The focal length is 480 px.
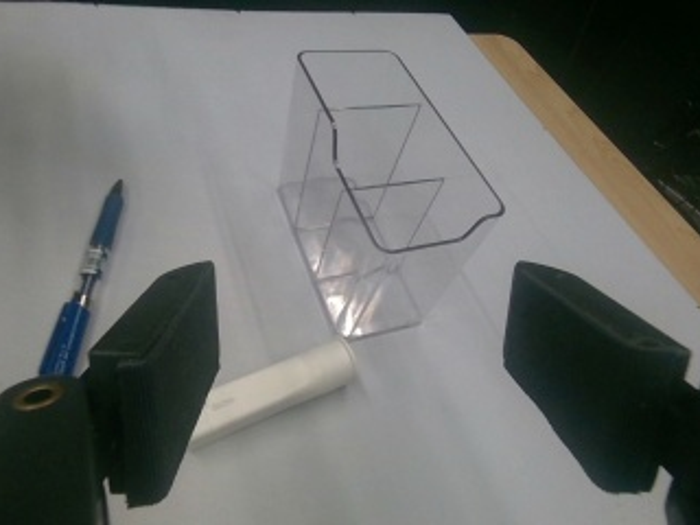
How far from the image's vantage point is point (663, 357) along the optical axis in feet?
0.218

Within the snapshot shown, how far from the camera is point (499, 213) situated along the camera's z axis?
220mm

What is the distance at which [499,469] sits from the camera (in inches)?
10.02

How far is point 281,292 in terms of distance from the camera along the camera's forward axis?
28.3 centimetres

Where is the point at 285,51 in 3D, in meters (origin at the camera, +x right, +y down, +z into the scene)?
(-0.060, -0.195, 0.435)

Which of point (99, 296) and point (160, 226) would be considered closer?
point (99, 296)

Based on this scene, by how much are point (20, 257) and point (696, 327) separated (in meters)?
0.444

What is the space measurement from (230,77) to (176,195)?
143mm

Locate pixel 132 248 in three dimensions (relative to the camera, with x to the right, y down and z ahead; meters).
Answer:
(-0.130, -0.009, 0.275)

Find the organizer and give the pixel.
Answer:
(386, 187)

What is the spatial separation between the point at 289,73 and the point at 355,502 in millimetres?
345

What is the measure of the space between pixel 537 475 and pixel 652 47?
145.3 centimetres

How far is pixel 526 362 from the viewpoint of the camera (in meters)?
0.087

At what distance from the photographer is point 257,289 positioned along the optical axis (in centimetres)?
28.1

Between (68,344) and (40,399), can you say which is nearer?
(40,399)

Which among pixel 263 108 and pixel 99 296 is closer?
pixel 99 296

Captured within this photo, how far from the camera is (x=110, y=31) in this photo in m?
0.390

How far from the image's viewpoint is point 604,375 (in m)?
0.072
